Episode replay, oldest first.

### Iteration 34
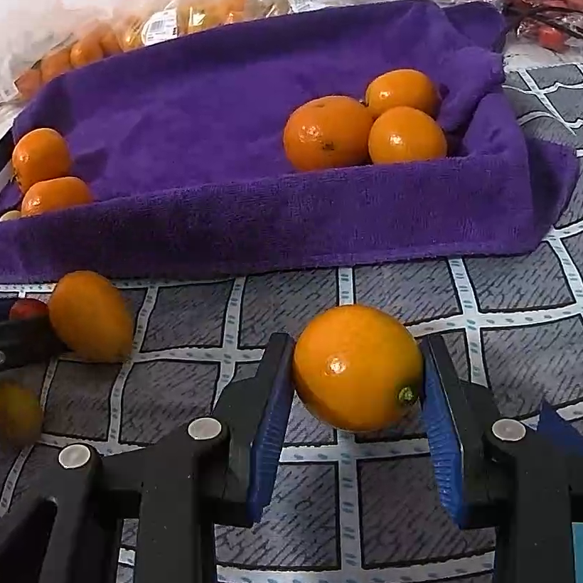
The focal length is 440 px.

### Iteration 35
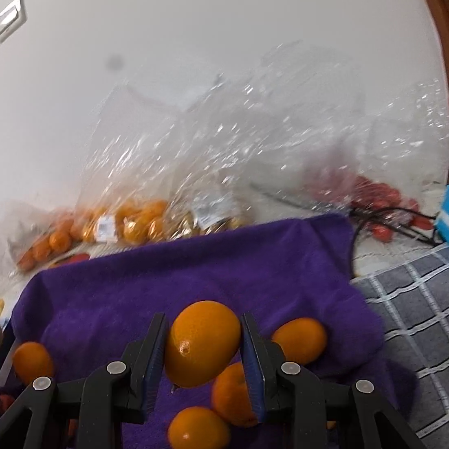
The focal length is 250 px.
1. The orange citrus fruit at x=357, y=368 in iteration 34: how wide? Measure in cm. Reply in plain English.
To fit around the orange citrus fruit at x=357, y=368 in iteration 34, the fingers should spread 3.2 centimeters.
